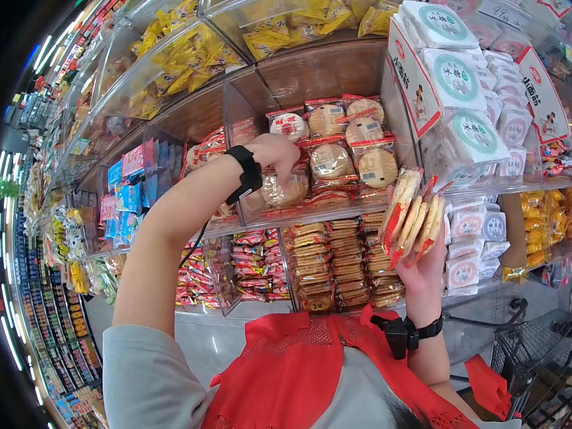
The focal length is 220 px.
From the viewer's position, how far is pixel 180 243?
9.24 inches

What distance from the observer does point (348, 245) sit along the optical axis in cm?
54.5

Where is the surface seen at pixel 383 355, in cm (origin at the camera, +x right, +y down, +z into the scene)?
(13.3, 20.3, 24.5)

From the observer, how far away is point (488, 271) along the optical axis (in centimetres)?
39.3

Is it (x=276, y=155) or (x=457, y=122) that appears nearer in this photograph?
(x=457, y=122)

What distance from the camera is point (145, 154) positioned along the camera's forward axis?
1.417 feet

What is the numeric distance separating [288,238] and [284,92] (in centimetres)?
38.1

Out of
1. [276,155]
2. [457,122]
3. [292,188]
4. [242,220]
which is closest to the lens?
[457,122]

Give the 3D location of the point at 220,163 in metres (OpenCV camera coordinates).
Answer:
(-0.082, -0.063, 0.259)

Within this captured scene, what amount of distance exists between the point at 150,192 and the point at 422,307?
57.3cm

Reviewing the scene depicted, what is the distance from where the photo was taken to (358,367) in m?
0.231

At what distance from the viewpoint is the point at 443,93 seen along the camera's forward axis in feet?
0.597

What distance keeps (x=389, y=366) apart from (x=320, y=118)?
0.472m

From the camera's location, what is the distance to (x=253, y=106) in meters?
0.451

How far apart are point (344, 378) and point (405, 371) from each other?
90 mm

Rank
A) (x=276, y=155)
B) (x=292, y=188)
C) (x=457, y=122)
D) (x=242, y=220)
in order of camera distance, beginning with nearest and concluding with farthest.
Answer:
(x=457, y=122)
(x=276, y=155)
(x=242, y=220)
(x=292, y=188)

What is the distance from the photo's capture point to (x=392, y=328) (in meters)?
0.244

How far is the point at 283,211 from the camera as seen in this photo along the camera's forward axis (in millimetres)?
436

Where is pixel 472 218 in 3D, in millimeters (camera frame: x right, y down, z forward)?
(377, 0, 332)

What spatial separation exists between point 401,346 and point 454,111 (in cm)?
32.5

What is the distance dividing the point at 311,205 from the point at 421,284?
255mm

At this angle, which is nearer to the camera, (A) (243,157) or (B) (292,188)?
(A) (243,157)

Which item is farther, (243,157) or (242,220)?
(242,220)
